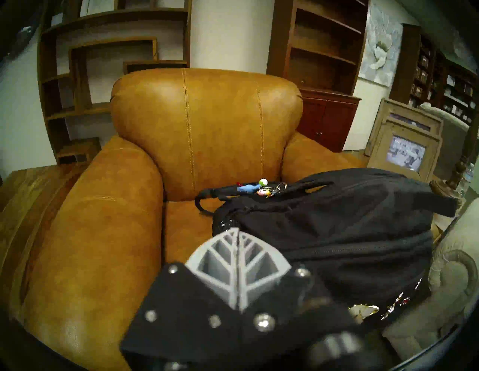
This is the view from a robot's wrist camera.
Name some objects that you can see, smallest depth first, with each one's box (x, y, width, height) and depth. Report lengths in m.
- brown leather armchair: [16, 69, 338, 301]; 0.629 m
- wooden picture frame: [367, 119, 75, 64]; 0.686 m
- wooden bookshelf: [267, 0, 102, 152]; 1.614 m
- white flower painting: [359, 3, 44, 84]; 1.939 m

